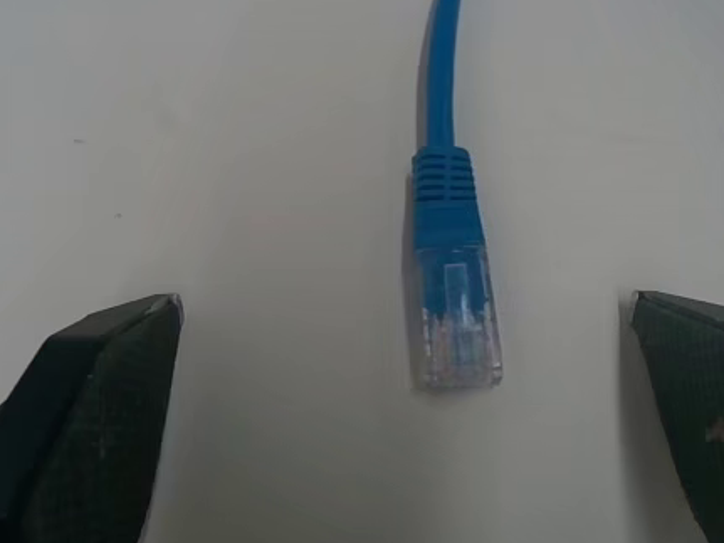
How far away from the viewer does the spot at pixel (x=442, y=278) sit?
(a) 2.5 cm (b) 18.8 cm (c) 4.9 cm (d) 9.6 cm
(d) 9.6 cm
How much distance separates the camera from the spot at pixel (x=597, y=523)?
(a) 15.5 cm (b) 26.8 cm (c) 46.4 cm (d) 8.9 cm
(d) 8.9 cm
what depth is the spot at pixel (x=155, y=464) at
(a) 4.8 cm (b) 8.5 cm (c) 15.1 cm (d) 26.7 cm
(b) 8.5 cm
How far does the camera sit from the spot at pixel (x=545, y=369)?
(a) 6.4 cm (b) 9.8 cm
(b) 9.8 cm
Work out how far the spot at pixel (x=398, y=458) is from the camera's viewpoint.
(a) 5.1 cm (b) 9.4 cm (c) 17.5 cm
(b) 9.4 cm
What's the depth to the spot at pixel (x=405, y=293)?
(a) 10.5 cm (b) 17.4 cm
(a) 10.5 cm
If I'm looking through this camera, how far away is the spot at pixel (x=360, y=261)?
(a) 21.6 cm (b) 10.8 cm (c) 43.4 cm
(b) 10.8 cm
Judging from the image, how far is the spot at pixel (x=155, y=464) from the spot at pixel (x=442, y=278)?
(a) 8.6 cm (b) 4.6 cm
(b) 4.6 cm
